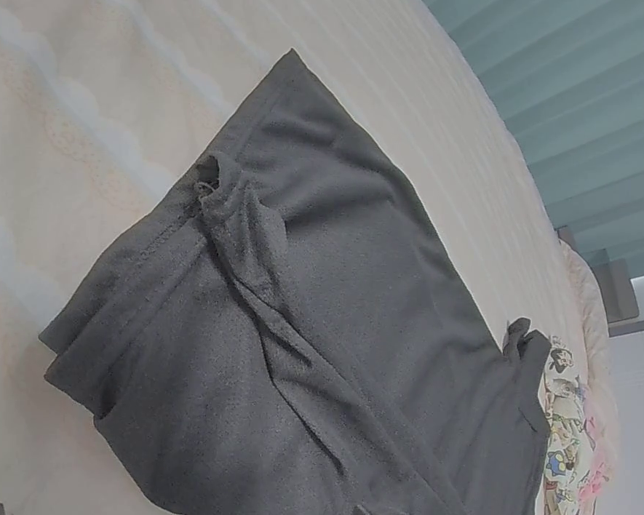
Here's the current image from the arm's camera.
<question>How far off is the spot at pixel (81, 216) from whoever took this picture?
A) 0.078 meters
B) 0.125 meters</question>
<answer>B)</answer>
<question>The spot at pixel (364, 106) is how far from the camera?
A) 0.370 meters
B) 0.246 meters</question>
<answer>A)</answer>
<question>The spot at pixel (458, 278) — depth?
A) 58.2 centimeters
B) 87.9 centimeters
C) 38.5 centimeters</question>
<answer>C)</answer>
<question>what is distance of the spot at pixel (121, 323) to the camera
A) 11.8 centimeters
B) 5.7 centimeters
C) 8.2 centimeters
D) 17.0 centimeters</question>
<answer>A)</answer>
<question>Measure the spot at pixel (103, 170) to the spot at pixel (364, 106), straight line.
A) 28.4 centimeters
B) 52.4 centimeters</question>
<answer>A)</answer>
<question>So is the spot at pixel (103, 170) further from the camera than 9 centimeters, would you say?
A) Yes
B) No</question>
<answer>A)</answer>
